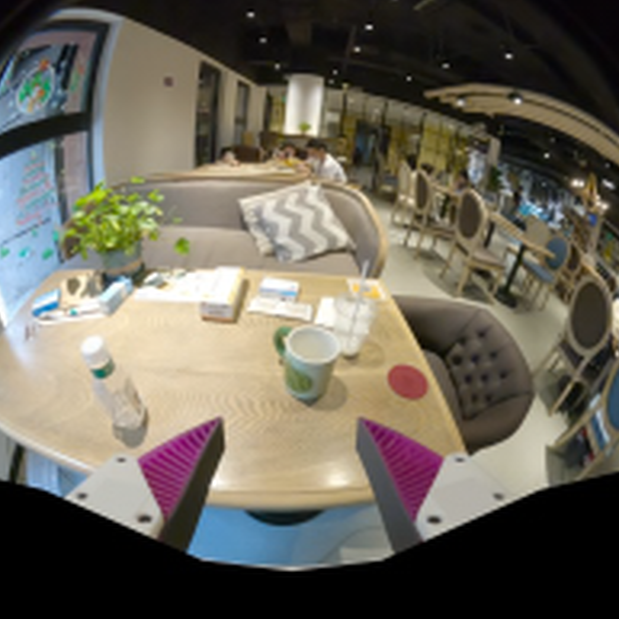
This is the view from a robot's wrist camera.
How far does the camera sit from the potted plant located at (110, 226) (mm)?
about 547 millimeters
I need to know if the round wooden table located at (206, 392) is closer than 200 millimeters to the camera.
no
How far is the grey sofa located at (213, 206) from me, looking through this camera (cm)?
about 150.4 centimeters
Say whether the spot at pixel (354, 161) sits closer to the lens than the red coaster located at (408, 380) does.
no
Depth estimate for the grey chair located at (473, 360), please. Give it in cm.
about 84.0 centimeters
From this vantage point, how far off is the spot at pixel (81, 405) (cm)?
about 35.2 centimeters
